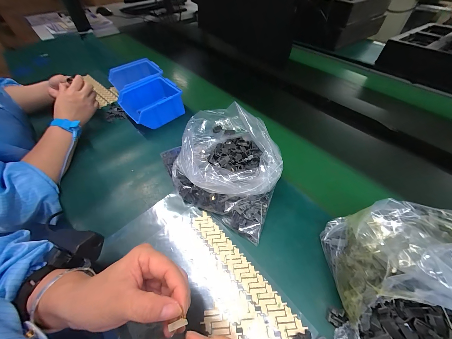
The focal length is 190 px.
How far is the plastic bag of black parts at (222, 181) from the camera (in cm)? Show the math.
Endpoints: (162, 152), (266, 216)
Real size ≈ 22.6 cm
Size in pixels = √((266 - 162)² + (216 - 152)²) = 122 px
Depth = focal length × real size / size in pixels = 190 × 22.6 / 122 = 35.2 cm
